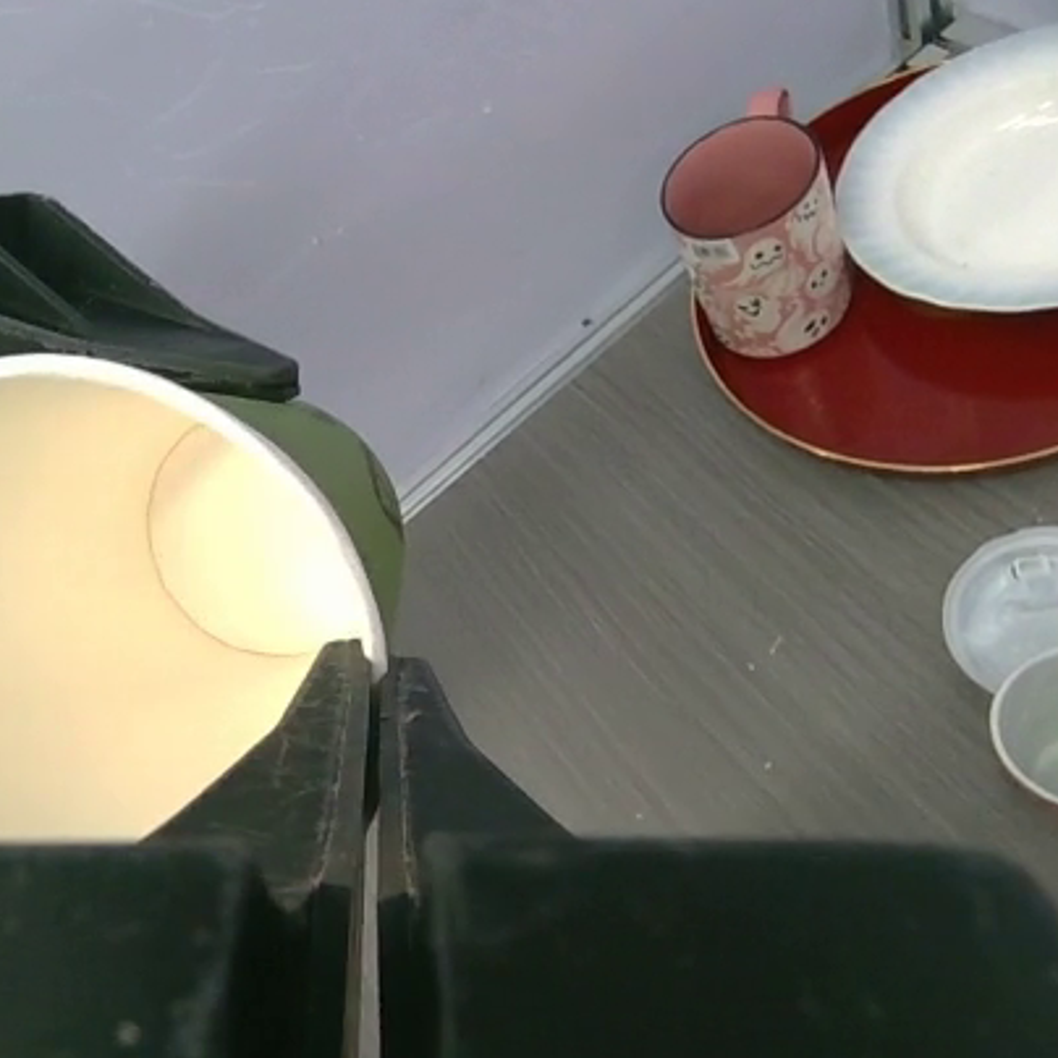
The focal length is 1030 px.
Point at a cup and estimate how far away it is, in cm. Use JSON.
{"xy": [747, 192], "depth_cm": 55.2}
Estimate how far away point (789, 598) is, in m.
0.569
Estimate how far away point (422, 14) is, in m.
0.572
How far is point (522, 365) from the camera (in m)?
0.785
